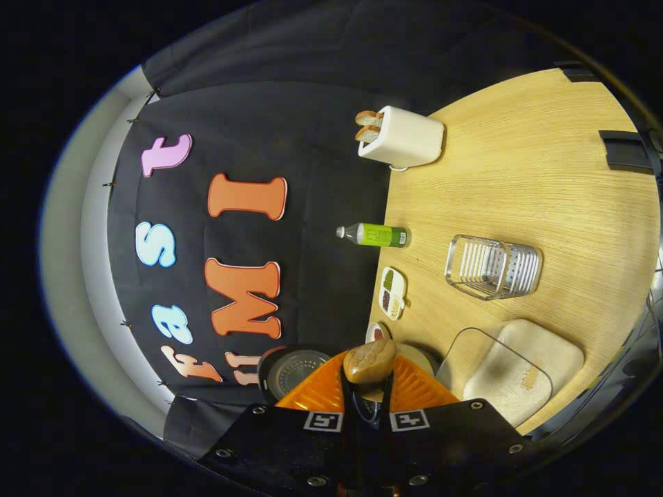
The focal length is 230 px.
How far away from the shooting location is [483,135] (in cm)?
29.4

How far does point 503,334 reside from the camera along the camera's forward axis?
228 millimetres

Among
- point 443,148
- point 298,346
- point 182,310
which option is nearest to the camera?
point 443,148

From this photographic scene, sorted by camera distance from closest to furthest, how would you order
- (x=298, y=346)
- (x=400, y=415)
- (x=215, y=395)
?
(x=400, y=415)
(x=298, y=346)
(x=215, y=395)

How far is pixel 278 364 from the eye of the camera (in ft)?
1.515

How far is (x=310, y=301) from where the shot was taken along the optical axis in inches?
33.30

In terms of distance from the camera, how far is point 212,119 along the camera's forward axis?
0.653 meters

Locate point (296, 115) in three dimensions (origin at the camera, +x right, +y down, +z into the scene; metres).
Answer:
(-0.153, -0.567, 0.691)

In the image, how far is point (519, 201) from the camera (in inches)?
9.30

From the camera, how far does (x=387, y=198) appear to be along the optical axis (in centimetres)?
79.9

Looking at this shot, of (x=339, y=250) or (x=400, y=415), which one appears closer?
(x=400, y=415)

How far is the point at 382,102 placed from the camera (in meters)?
0.704

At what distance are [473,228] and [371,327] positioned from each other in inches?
24.11

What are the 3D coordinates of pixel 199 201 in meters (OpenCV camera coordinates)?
(-0.513, -0.200, 0.722)

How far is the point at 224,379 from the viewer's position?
0.887m

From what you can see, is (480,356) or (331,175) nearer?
(480,356)

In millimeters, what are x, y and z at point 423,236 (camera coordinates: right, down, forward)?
(233, -36, 532)

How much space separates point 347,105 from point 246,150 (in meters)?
0.431

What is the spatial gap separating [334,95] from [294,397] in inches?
38.35

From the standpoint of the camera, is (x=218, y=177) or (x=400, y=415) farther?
(x=218, y=177)

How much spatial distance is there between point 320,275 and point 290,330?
0.300m

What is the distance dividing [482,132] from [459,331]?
1.485ft

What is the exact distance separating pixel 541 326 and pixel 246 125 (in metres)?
1.025
